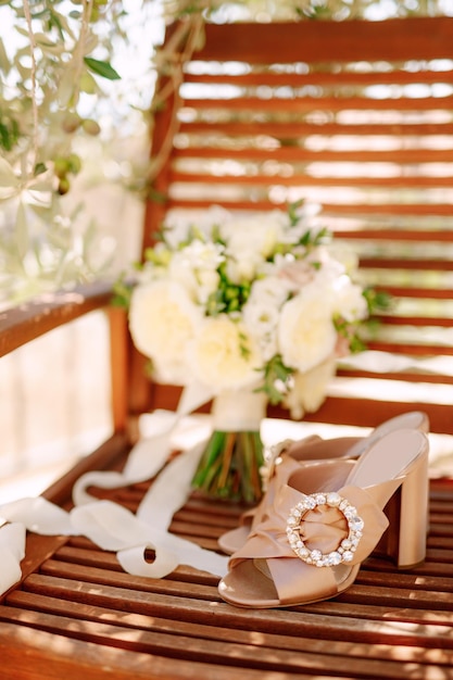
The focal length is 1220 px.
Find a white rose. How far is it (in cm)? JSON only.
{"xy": [164, 327], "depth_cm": 104.0}
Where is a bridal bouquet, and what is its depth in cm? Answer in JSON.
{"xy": [247, 325], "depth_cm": 100.1}
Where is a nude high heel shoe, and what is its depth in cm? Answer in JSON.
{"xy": [312, 454], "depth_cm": 101.2}
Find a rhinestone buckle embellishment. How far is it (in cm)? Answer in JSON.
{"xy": [344, 544], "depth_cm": 88.1}
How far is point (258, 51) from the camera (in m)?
1.180
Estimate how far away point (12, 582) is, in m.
0.894
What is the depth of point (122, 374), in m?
1.196
